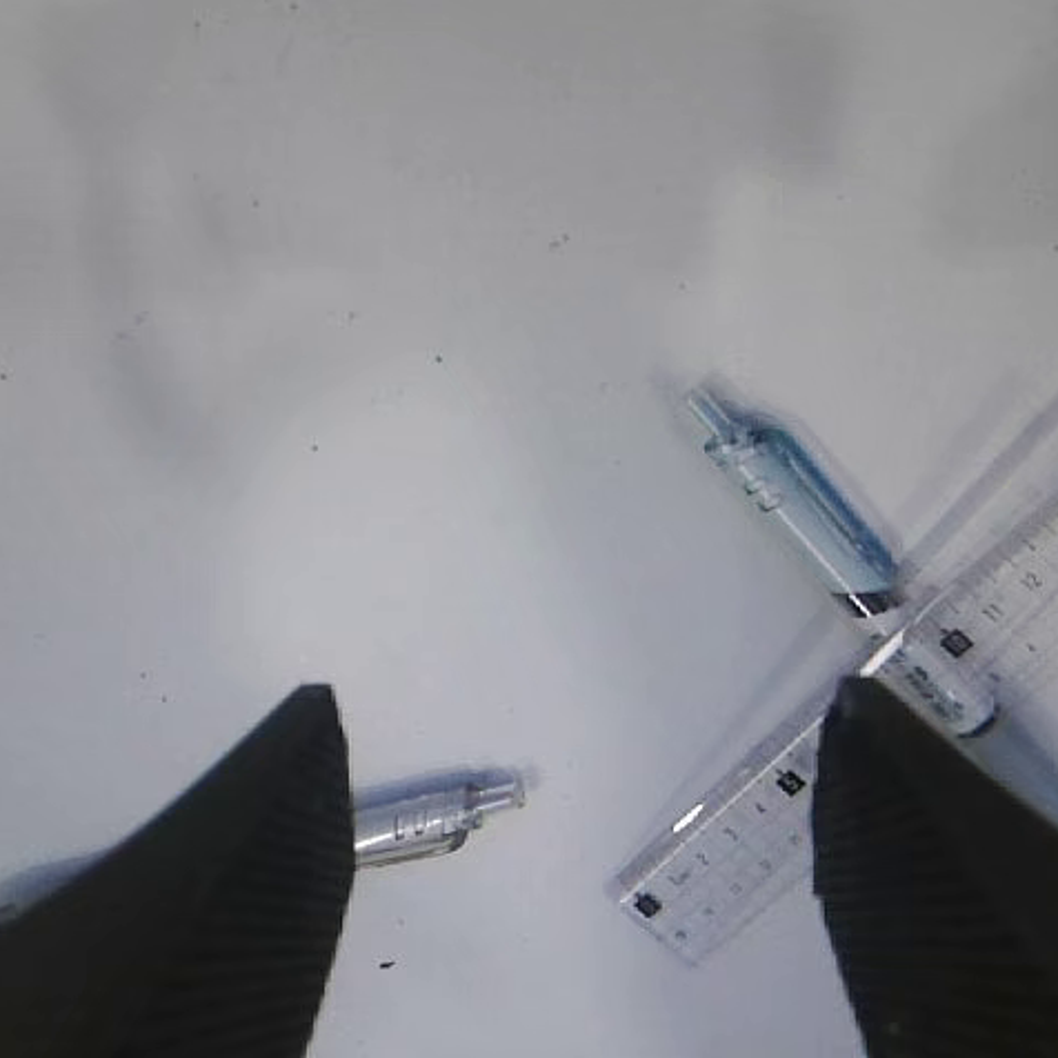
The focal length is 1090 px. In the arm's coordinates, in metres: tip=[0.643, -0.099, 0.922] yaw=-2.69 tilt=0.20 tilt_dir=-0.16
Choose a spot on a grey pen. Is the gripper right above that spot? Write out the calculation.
Grey pen: pixel (765, 458)
Going straight down, the gripper lands at: (661, 425)
Offset right in the picture ≈ 0.022 m
Offset up in the picture ≈ -0.004 m
Picture right, in the arm's axes = (cos(yaw), sin(yaw)) = (cos(-2.69), sin(-2.69)) = (-0.900, -0.436)
Picture up, in the arm's axes = (-sin(yaw), cos(yaw)) = (0.436, -0.900)
Move = offset right × picture right + offset up × picture up = 0.022 × (-0.900, -0.436) + (-0.004) × (0.436, -0.900) = (-0.022, -0.006) m
Target = tip + move = (0.643, -0.099) + (-0.022, -0.006) = (0.621, -0.105) m
Length of the move = √((-0.022)² + (-0.006)²) = 0.023 m
Lined up (within 0.02 m)? 0.023 ≥ 0.02, so no
